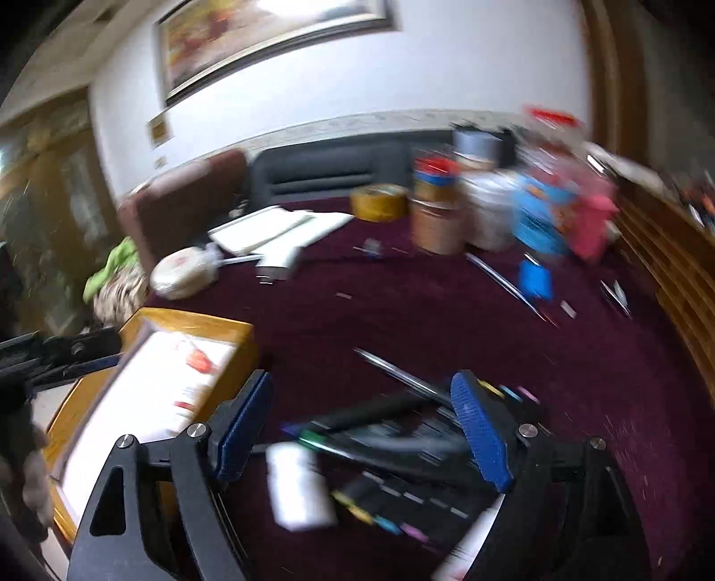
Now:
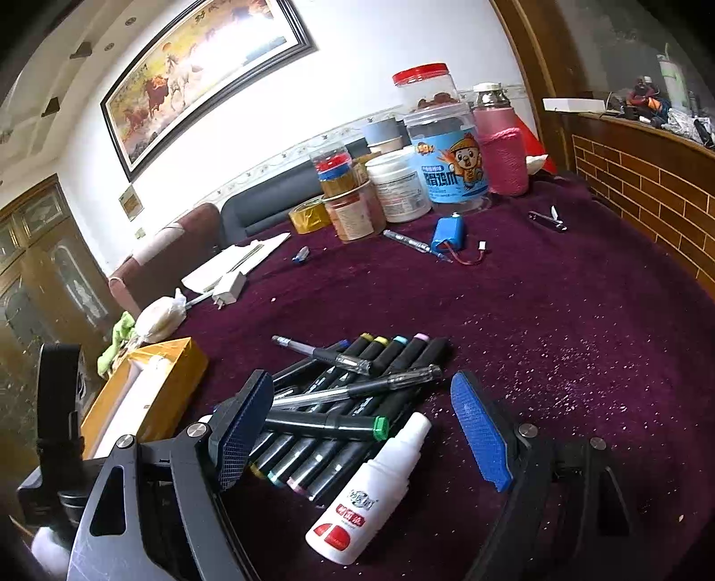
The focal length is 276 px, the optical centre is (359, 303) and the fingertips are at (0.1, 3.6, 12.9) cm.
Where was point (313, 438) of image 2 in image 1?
[425, 484]
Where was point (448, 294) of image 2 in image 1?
[538, 351]
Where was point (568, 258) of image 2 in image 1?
[629, 345]
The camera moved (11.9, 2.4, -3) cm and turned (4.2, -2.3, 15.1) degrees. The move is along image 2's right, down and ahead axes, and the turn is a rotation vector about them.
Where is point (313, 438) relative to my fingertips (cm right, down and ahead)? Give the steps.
Match in image 1: (425, 484)
Lens distortion: too large to triangulate
Depth ~ 16.6 cm
Right of the camera ~ -3.1 cm
Down from the camera ~ 9.0 cm
From the fingertips = (right, down, depth) - fingertips = (-3.1, 9.0, 16.6) - (0.1, 3.6, 12.9) = (-3.2, 5.4, 3.7) cm
Between the fingers? no
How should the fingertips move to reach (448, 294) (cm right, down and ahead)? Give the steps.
Match in image 1: (538, 351)
Lens distortion: too large to triangulate
Depth ~ 25.5 cm
Right of the camera ~ 8.5 cm
Down from the camera ~ -0.8 cm
From the fingertips = (right, down, depth) - fingertips = (8.5, -0.8, 25.5) - (0.1, 3.6, 12.9) = (8.4, -4.4, 12.6) cm
Between the fingers? no
